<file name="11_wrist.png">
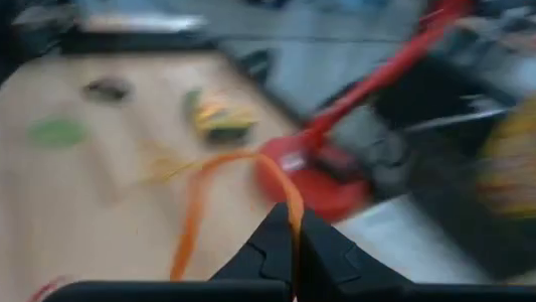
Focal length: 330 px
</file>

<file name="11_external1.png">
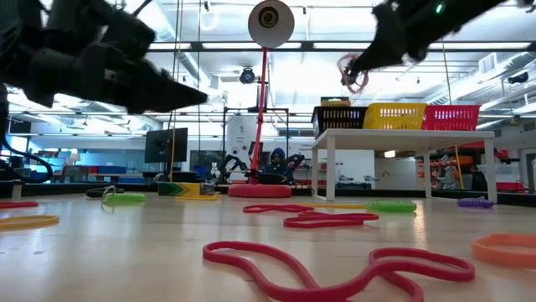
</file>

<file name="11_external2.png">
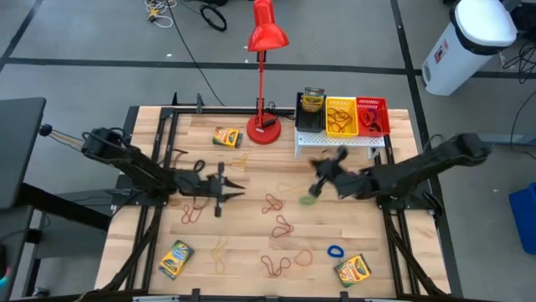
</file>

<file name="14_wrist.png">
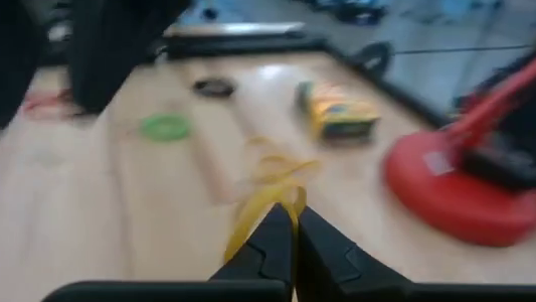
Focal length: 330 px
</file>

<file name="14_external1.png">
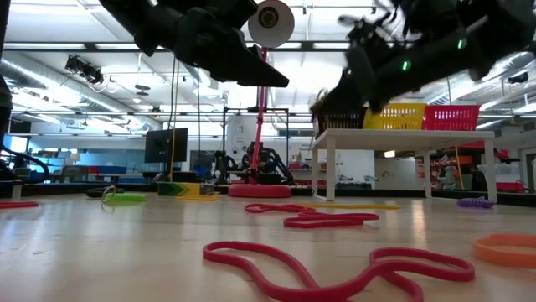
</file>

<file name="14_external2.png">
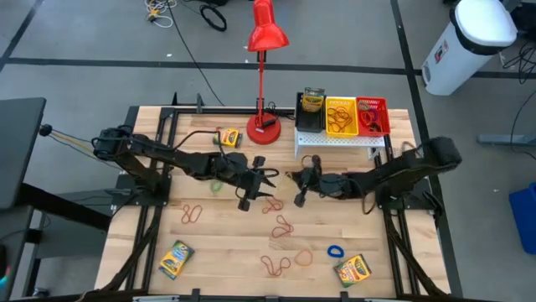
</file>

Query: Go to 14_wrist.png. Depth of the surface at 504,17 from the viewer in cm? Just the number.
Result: 394.4
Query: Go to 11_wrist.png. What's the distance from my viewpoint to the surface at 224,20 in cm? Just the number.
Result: 333.5
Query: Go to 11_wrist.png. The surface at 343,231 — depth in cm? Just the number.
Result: 20.7
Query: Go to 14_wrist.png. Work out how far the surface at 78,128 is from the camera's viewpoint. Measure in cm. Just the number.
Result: 35.5
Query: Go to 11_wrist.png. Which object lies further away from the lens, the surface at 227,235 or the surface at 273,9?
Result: surface at 273,9
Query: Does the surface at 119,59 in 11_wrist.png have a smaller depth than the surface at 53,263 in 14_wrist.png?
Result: no
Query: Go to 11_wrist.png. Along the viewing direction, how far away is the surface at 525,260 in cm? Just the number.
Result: 17.2
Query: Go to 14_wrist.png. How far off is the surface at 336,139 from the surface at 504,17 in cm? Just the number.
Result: 476.9
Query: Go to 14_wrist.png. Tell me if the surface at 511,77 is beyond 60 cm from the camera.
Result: no
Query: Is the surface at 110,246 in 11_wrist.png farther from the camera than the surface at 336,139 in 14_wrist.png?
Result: no
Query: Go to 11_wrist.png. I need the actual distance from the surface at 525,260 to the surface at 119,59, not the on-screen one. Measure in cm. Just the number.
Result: 59.9
